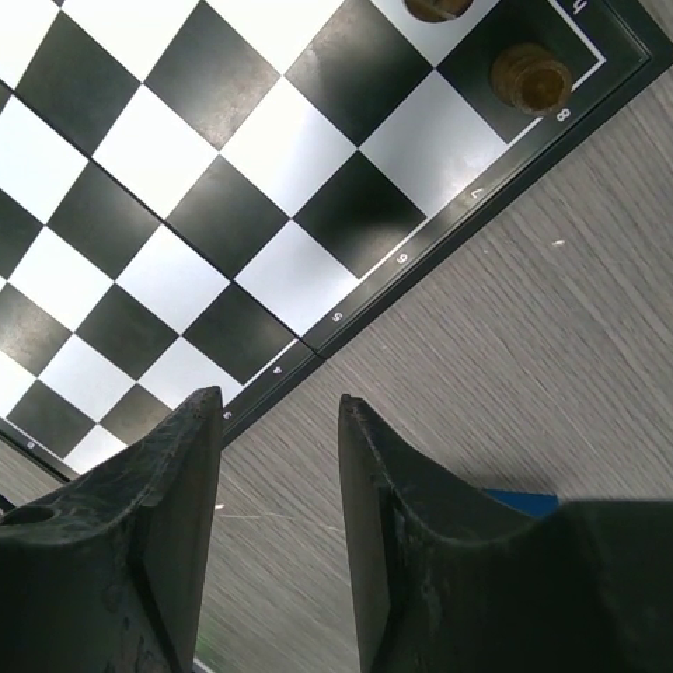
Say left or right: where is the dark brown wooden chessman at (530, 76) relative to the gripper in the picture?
right
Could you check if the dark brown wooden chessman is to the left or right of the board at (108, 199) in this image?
right
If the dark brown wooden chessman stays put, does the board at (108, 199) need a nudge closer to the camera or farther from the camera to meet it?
closer
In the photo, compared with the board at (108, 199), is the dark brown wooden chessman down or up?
up
